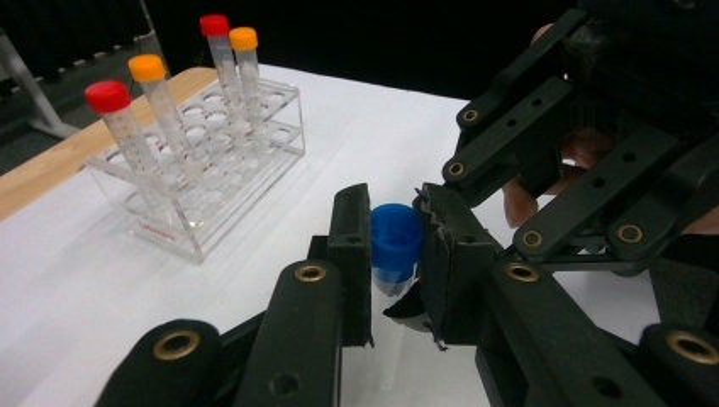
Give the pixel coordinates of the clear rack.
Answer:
(204,160)

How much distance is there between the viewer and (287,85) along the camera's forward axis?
327 millimetres

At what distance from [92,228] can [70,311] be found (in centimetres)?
8.1

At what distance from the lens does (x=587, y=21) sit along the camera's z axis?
0.127 metres

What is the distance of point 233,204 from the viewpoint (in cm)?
32.0

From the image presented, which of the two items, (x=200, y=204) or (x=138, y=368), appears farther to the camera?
(x=200, y=204)

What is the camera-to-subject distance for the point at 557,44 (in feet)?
0.424

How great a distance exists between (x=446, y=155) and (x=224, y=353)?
0.338 meters

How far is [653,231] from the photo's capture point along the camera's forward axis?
0.090m

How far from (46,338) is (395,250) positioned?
266mm

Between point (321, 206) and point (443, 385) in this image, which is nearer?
point (443, 385)

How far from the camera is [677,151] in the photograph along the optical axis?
97 millimetres

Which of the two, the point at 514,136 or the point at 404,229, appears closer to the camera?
the point at 404,229

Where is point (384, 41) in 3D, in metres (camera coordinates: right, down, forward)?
(0.060, -0.402, 0.908)

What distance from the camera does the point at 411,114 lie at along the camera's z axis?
0.432 meters

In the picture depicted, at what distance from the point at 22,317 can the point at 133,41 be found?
2.464m

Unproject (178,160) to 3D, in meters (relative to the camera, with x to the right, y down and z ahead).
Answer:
(-0.127, -0.031, 0.258)

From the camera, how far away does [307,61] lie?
1.108 meters
